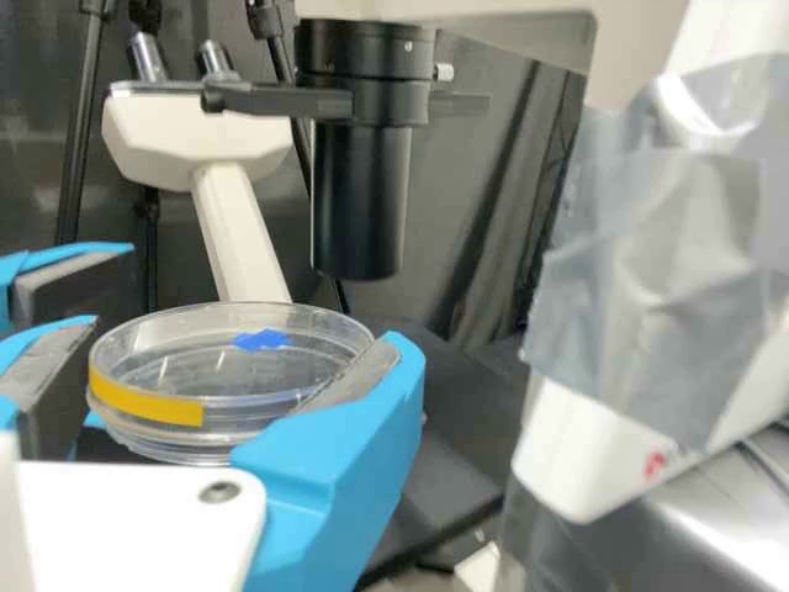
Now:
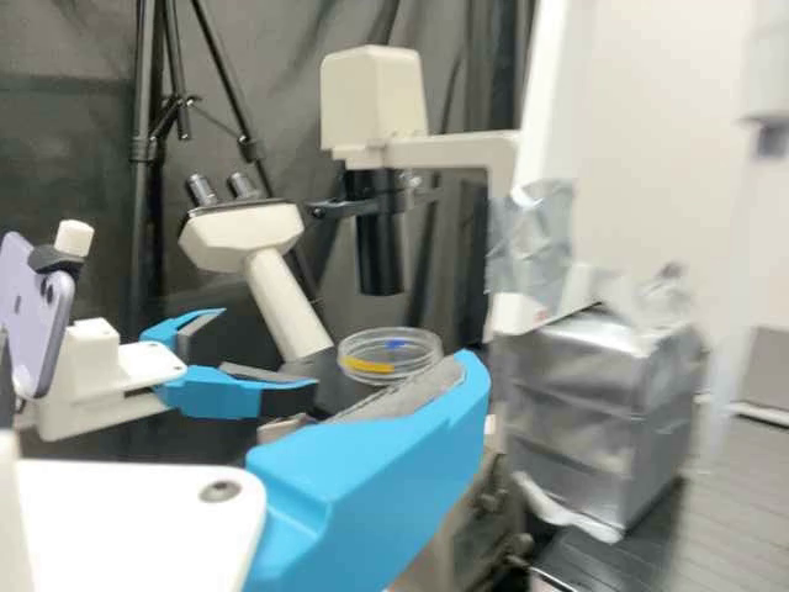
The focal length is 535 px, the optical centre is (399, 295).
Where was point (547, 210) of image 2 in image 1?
[767, 163]
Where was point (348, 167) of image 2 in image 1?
[302, 12]
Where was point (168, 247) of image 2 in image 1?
hidden
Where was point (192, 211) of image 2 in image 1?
[117, 87]
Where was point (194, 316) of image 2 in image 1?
[71, 253]
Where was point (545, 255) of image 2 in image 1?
[721, 311]
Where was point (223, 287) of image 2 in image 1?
hidden
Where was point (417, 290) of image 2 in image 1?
[471, 244]
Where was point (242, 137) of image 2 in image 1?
[252, 1]
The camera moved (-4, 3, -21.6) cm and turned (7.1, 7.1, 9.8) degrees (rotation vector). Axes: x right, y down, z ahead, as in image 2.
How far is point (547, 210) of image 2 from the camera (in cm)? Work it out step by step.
Match in image 1: (767, 163)
Lens distortion: small
With the camera's turn undone = (767, 163) rotated by (-7.1, -7.1, -9.8) degrees = (649, 189)
Parallax in x = 649 - 547 = 102 px
Pixels from centre = 649 - 399 = 250 px
Depth = (focal length · move right - pixels from centre · move ahead) / parallax = (535 · (-4) - 250 · (-21.6)) / 102 = (-2140 - (-5400)) / 102 = 3260 / 102 = 32.0 cm
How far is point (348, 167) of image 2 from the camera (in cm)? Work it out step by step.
Match in image 1: (302, 12)
Lens distortion: small
With the camera's turn undone = (302, 12) rotated by (-7.1, -7.1, -9.8) degrees = (198, 109)
Parallax in x = 198 - 348 = -150 px
Pixels from centre = 198 - 399 = -201 px
Depth = (focal length · move right - pixels from centre · move ahead) / parallax = (535 · (-4) - (-201) · (-21.6)) / (-150) = (-2140 - 4341.6) / (-150) = -6481.6 / (-150) = 43.2 cm
